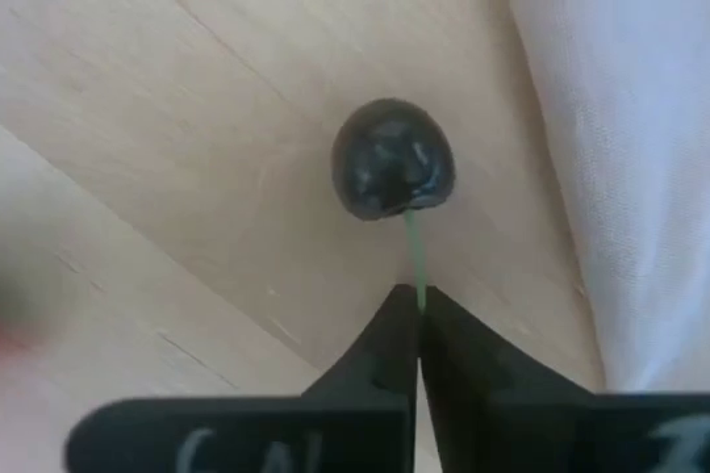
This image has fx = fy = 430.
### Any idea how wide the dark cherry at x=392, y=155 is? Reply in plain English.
Side to side, the width of the dark cherry at x=392, y=155 is about 24 millimeters.

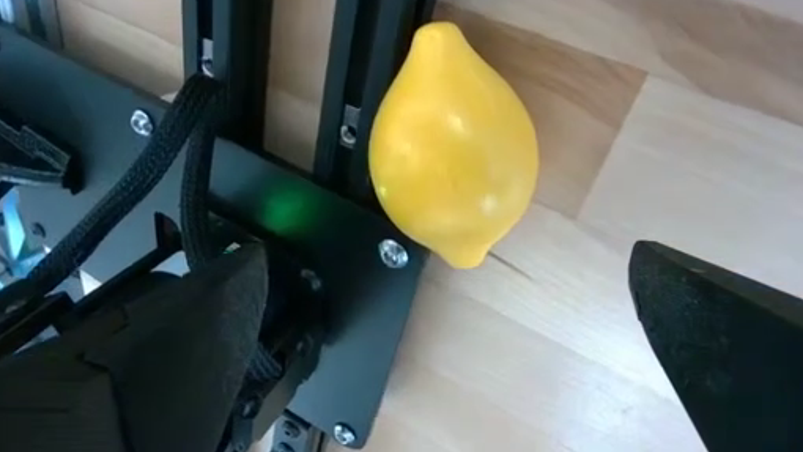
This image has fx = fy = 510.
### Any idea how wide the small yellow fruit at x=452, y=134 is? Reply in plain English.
Side to side, the width of the small yellow fruit at x=452, y=134 is about 48 millimeters.

